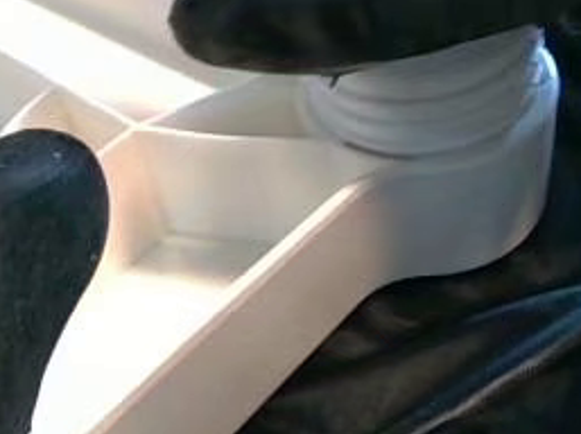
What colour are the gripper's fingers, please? The gripper's fingers are black.
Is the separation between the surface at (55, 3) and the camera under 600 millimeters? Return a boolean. true
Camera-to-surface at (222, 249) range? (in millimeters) 204
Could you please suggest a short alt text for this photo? Close-up of dark gripper fingers at a pale moulded part with a ridged round fitting.
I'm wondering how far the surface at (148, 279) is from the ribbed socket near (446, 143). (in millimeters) 71
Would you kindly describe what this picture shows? Two dark, rounded gripper fingers are close to a whitish moulded piece with raised walls, recessed sections and a ridged round fitting at one end, with shiny black material beneath it.
